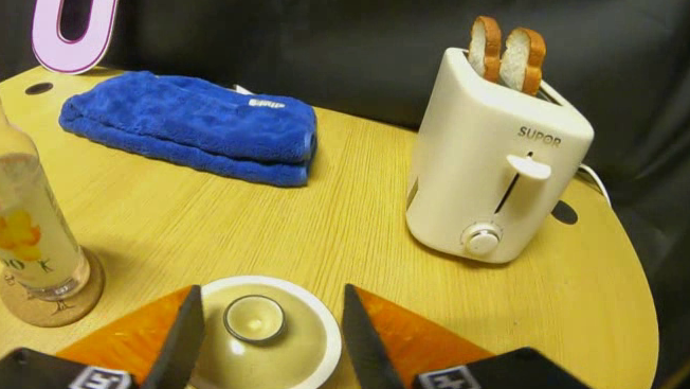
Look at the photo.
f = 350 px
From the camera, how far is the folded blue towel located at x=194, y=126?
[1] 195 millimetres [2] 346 millimetres [3] 110 millimetres
[2]
Of the white toaster located at x=493, y=176 and the tabletop located at x=339, y=183, which is a longer way from the camera?
[1] the tabletop [2] the white toaster
[1]
how far is it the white toaster located at x=493, y=176 to the teacup lid located at x=264, y=340
[1] 200 millimetres [2] 121 millimetres
[1]
How far apart, point to point, are the tabletop located at x=339, y=183 and the folded blue towel located at x=194, y=126?
[1] 397 millimetres [2] 592 millimetres [3] 179 millimetres [4] 266 millimetres
[3]
